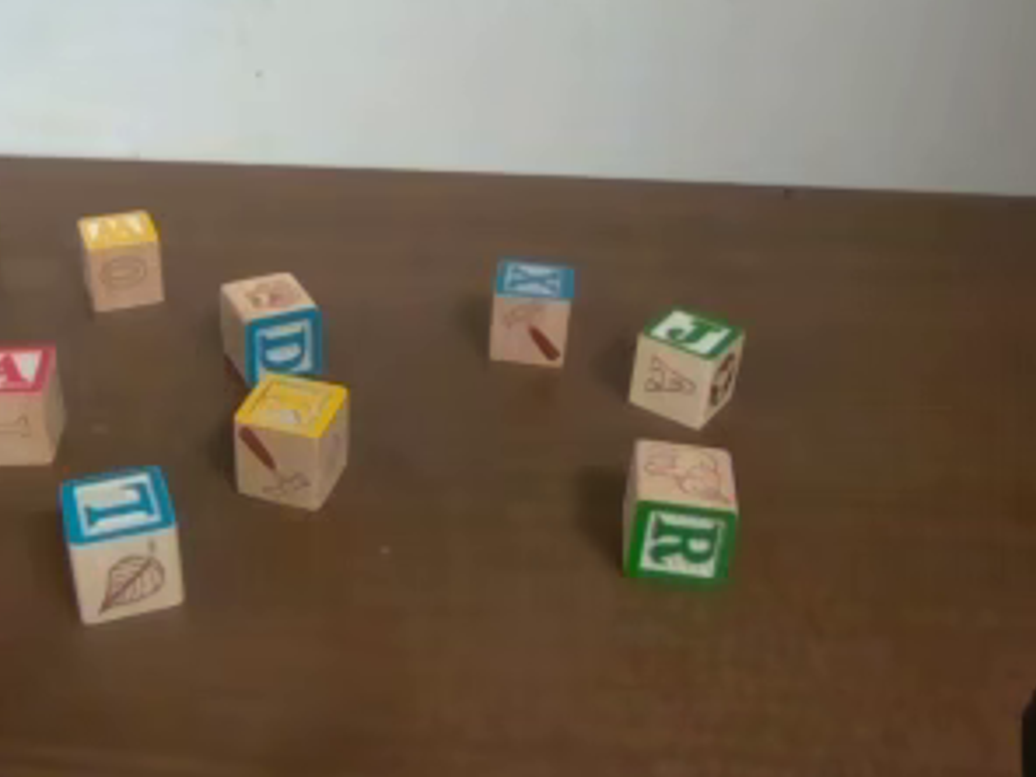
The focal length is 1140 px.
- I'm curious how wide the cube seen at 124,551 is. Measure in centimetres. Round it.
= 3
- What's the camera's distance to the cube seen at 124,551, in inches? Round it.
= 13
